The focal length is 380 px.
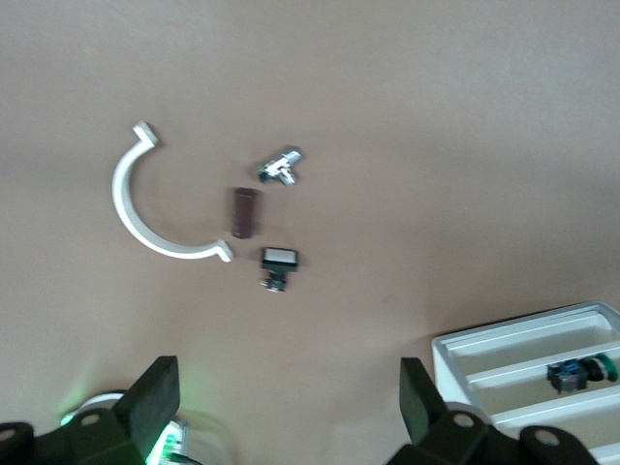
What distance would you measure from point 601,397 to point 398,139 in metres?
0.410

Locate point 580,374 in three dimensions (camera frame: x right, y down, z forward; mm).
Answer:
(366, 188, 509)

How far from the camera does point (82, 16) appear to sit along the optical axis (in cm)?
39.8

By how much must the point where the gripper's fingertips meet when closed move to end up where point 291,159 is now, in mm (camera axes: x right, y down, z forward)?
(-16, -156, 293)

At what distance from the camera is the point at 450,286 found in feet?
1.878

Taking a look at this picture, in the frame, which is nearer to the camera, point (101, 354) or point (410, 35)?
point (410, 35)

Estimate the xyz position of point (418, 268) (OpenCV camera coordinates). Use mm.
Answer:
(155, 48, 555)

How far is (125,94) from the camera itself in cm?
43.2

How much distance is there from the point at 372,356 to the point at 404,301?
0.373 ft

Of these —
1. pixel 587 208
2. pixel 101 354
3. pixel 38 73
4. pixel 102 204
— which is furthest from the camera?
pixel 101 354

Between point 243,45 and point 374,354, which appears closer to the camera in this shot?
point 243,45

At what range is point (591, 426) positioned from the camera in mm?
462

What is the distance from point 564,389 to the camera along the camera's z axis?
0.518 meters

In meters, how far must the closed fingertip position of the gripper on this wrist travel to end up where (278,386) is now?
0.509

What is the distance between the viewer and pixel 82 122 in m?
0.441

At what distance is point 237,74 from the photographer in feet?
1.414

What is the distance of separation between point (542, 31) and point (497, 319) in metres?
0.412

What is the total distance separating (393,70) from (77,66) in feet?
1.178

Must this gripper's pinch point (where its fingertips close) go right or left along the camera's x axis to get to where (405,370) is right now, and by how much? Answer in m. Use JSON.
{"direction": "right", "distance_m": 0.045}

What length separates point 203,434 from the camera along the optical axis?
2.199ft

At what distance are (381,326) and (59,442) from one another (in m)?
0.533

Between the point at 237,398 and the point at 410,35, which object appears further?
the point at 237,398

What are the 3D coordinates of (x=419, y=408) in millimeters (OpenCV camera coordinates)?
(35, 57, 123)

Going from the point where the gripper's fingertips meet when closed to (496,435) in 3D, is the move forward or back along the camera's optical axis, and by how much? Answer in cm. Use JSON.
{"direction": "back", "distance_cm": 5.8}

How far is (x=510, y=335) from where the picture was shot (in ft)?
1.926

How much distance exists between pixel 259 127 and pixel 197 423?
524mm

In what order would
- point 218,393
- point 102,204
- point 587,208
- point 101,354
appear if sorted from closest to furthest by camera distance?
point 102,204, point 587,208, point 101,354, point 218,393
